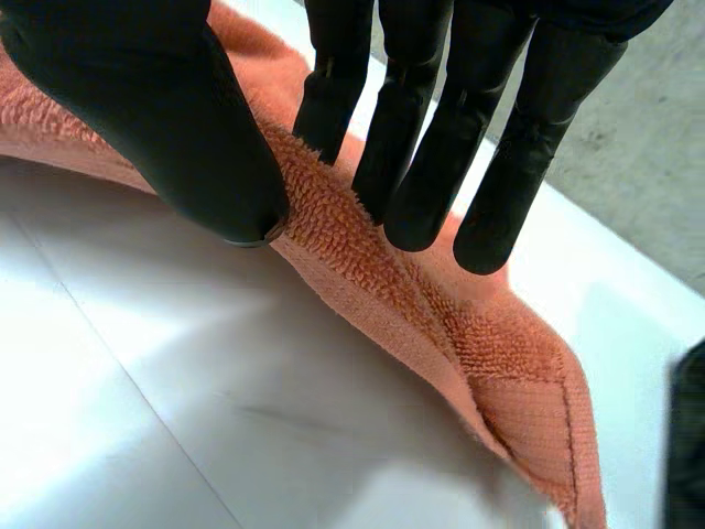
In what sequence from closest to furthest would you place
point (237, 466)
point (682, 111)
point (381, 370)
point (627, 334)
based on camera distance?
point (237, 466) < point (381, 370) < point (627, 334) < point (682, 111)

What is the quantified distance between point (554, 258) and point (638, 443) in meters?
0.18

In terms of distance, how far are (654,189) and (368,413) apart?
487mm

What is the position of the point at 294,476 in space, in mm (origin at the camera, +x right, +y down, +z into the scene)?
(-19, 75, 150)

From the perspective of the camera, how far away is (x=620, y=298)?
38.2cm

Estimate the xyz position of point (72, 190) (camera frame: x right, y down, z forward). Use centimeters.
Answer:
(-12.7, -3.2, 19.7)

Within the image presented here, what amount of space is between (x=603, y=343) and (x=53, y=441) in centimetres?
32.3

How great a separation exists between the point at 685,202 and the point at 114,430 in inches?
22.75

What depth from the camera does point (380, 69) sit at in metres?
0.61

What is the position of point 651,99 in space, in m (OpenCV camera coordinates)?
(0.333, -0.177, 0.472)

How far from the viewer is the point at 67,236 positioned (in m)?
0.18

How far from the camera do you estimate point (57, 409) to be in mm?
136

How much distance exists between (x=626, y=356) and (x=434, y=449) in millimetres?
206

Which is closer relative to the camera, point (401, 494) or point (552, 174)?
point (401, 494)

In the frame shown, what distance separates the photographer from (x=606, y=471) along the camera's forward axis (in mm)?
214

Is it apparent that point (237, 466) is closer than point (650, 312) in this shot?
Yes

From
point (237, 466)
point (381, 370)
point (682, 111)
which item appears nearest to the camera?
point (237, 466)

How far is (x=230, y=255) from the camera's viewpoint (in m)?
0.21

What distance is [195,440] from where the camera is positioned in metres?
0.14

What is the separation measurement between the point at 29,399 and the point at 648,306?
458mm

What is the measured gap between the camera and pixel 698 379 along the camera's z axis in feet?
0.88

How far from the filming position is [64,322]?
0.509 ft

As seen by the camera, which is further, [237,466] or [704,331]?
[704,331]
